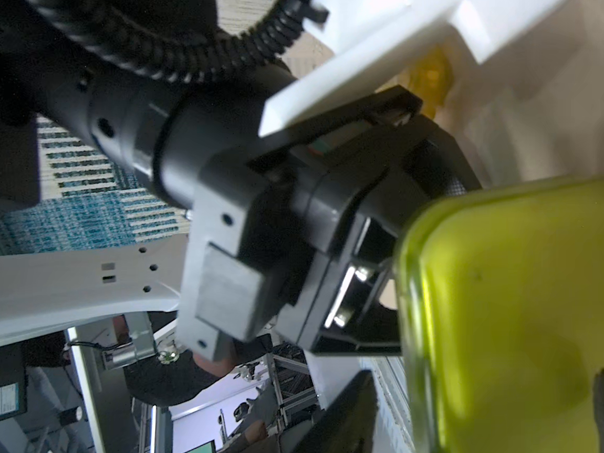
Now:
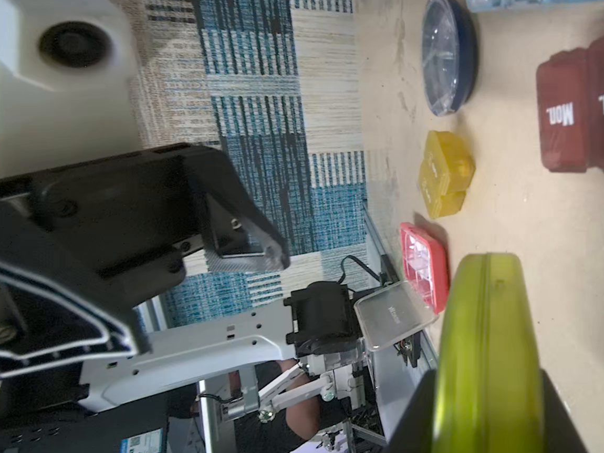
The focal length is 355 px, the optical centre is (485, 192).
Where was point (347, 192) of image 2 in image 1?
hidden
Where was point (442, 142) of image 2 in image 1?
hidden
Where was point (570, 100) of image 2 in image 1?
out of view
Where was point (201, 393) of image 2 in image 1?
[72, 342]
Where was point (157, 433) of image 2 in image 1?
[11, 388]
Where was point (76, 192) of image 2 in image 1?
out of view
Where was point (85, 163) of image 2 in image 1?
out of view
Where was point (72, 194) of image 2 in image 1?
out of view
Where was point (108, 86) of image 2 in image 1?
out of view
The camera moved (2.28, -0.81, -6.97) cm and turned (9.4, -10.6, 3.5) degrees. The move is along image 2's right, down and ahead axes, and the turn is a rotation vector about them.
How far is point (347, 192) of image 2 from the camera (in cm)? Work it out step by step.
Match in image 1: hidden, so can't triangulate
Estimated depth ≈ 78.7 cm
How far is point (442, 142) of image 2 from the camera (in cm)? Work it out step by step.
Match in image 1: hidden, so can't triangulate
Estimated depth ≈ 25.4 cm
